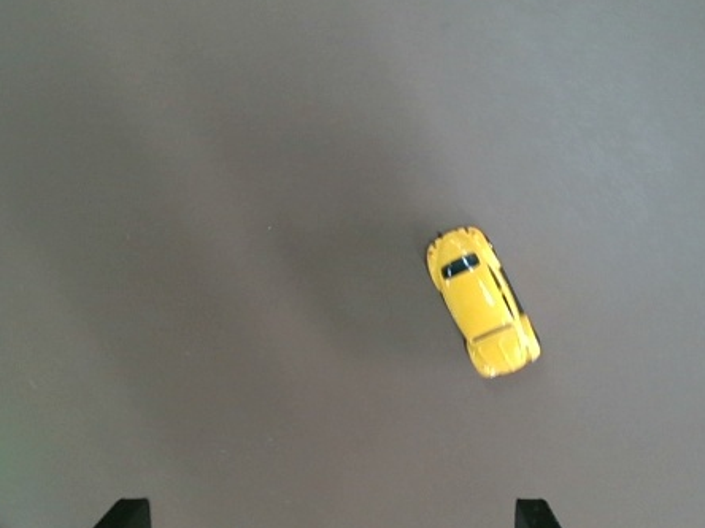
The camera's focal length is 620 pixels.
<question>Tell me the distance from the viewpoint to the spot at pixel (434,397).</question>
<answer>~18.0 in.</answer>
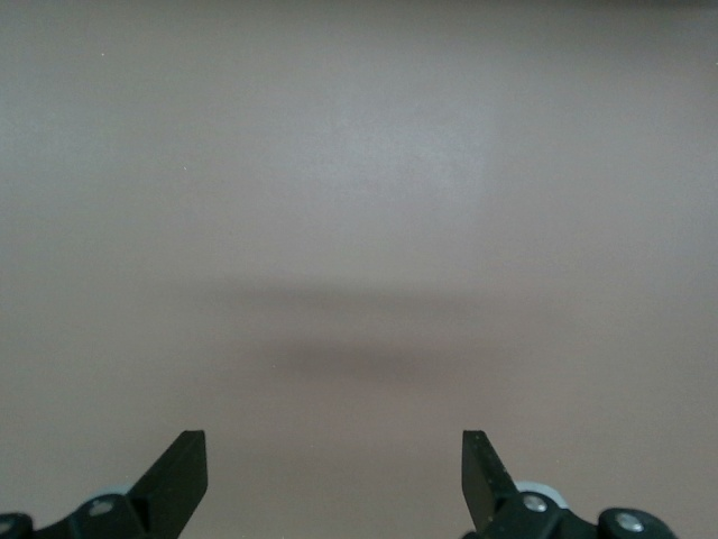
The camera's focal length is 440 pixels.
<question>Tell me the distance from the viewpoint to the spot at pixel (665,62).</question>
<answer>~20.5 in.</answer>
